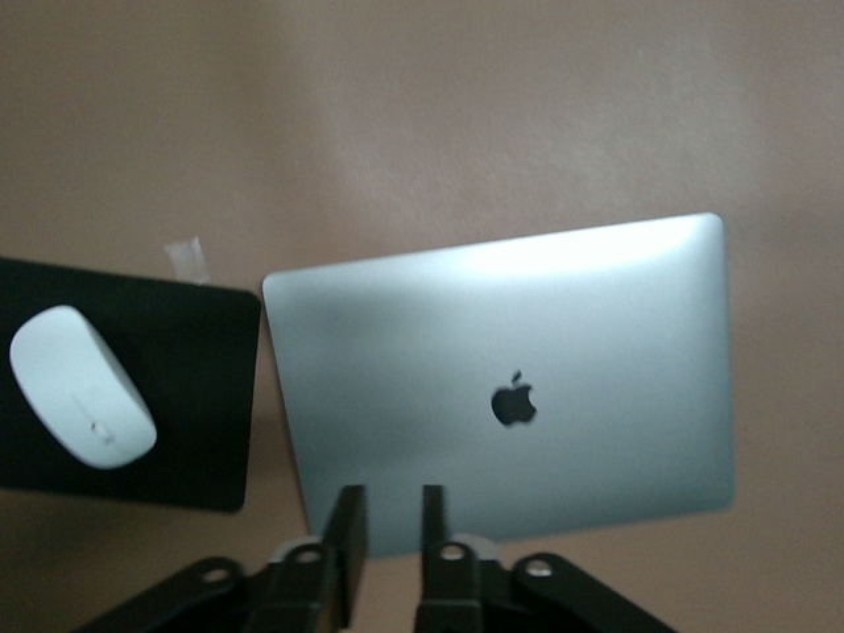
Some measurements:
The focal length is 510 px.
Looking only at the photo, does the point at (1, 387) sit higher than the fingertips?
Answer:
Yes
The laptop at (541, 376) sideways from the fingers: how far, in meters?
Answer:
Right by 0.088 meters
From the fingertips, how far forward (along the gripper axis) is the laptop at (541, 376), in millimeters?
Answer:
182 millimeters
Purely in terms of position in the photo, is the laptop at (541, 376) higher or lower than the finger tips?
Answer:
Higher
